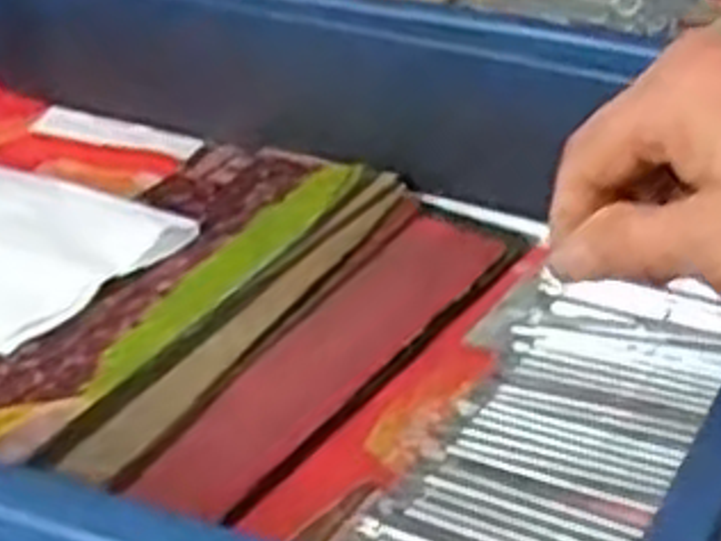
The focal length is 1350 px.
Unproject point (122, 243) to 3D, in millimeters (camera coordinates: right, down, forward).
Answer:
(-86, -10, 522)

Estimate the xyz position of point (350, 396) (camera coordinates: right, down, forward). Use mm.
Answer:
(-3, 42, 463)

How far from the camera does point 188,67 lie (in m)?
0.620

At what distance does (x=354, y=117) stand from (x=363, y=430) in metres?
0.191

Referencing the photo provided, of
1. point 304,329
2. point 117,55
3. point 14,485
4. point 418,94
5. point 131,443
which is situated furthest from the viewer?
point 117,55

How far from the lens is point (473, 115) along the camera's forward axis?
560mm

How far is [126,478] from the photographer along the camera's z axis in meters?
0.426

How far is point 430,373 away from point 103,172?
8.02 inches

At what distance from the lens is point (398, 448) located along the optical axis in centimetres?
43.8

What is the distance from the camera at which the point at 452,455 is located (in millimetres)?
432

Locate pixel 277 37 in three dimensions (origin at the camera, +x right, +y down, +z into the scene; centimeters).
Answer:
(-3.4, -9.9, 58.7)

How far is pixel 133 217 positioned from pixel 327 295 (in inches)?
3.28

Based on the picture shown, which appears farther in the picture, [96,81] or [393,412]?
[96,81]

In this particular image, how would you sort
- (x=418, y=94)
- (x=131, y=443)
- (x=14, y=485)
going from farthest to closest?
(x=418, y=94) → (x=131, y=443) → (x=14, y=485)

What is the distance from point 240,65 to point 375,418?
0.709 feet

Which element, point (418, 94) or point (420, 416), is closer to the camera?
point (420, 416)

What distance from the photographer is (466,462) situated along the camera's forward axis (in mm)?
428

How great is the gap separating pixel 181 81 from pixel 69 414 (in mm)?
225

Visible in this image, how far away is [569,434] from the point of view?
43.5 centimetres

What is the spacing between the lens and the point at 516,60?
1.730ft

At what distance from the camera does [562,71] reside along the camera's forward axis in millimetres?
518

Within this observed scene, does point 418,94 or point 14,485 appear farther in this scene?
point 418,94

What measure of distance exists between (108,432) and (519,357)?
138 mm
